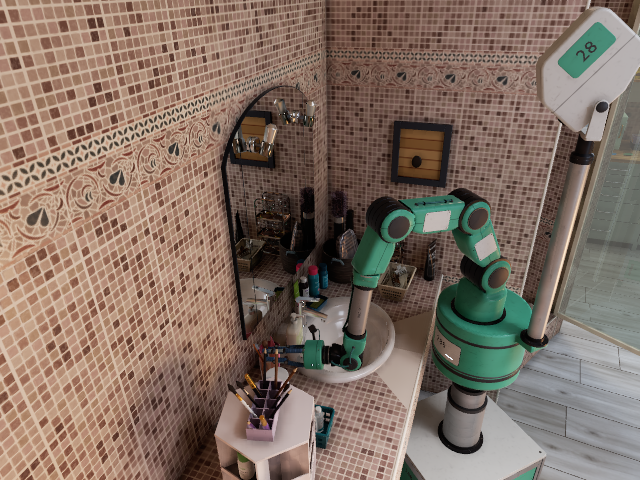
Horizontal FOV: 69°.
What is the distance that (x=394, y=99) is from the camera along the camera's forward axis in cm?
202.9

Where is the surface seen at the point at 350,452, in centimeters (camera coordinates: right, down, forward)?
(9.6, 66.8, 147.2)

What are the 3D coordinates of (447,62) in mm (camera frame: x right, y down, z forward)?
(514, -716, 1889)

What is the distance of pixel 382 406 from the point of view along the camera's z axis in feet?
5.34

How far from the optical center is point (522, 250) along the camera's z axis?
2146 millimetres

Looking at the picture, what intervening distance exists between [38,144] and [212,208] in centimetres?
58.6

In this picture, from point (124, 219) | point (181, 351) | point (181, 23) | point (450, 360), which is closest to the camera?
point (124, 219)

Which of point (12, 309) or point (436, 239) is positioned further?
point (436, 239)

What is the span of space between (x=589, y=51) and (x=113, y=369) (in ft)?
4.43

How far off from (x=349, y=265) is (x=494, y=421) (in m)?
0.98

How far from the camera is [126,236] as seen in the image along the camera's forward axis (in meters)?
1.04

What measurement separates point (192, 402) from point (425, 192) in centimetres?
136.1

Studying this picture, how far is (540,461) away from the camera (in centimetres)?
201.1

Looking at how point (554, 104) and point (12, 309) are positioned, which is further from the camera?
point (554, 104)

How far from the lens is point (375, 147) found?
2159 mm

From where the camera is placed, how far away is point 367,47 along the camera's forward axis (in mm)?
1968

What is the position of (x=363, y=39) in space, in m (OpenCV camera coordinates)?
(0.182, -0.838, 1.958)

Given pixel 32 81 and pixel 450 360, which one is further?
pixel 450 360

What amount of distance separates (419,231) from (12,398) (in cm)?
106.6

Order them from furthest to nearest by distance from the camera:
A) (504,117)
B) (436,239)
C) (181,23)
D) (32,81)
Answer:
(436,239), (504,117), (181,23), (32,81)

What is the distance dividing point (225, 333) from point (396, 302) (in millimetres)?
896

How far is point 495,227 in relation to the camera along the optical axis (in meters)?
2.14

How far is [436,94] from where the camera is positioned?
196.0cm
